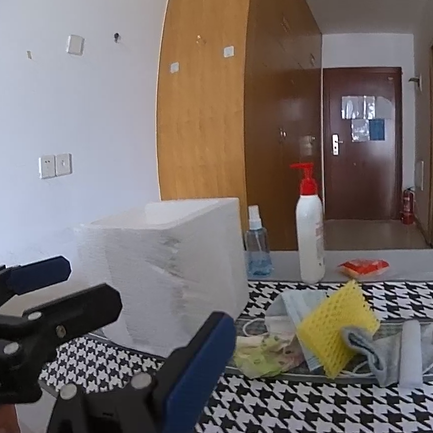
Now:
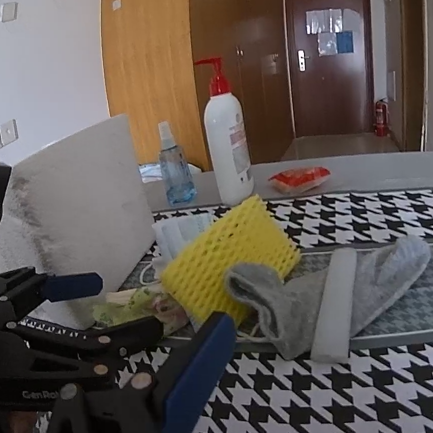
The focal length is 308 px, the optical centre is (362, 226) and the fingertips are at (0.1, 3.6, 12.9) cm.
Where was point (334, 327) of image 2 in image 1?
[412, 368]
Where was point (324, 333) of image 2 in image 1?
[406, 372]
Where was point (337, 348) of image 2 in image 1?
[416, 380]
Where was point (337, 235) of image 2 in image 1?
[401, 312]
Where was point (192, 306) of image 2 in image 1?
[320, 350]
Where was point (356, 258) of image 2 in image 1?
[420, 327]
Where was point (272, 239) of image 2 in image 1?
[365, 311]
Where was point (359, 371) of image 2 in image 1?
[429, 393]
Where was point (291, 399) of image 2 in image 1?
[387, 409]
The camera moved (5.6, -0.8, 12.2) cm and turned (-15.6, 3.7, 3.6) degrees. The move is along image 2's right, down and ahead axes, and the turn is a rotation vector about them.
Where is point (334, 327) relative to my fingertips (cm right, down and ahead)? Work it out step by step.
Same point in image 1: (412, 368)
Lens distortion: too large to triangulate
Depth by eye: about 19.2 cm
Right of the camera: about -1.8 cm
Down from the camera: about 6.5 cm
Offset = (right, down, depth) - fingertips = (-1.8, 6.5, 19.2) - (0.1, 3.6, 12.9) = (-1.9, 2.9, 6.3) cm
Would closing now pinch that exact spot? no
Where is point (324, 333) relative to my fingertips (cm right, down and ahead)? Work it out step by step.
Same point in image 1: (406, 372)
Lens distortion: too large to triangulate
Depth by eye: about 18.8 cm
Right of the camera: about -2.4 cm
Down from the camera: about 6.9 cm
Offset = (right, down, depth) - fingertips = (-2.4, 6.9, 18.8) - (0.1, 3.6, 12.9) = (-2.5, 3.3, 5.9) cm
Would closing now pinch that exact spot? no
